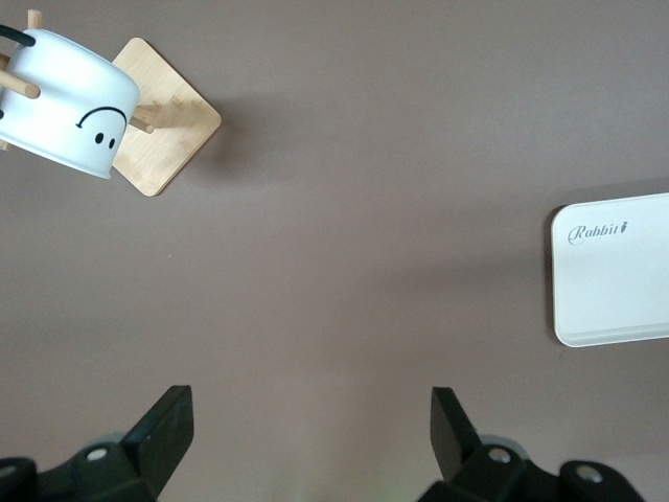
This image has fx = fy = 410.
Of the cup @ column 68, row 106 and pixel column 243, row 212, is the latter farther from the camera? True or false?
True.
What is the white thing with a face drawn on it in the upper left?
It's a white mug with a dark handle, hanging on a wooden rack.
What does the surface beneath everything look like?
A plain, smooth greyish-brown surface.
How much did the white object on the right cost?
Can't tell from the photo.
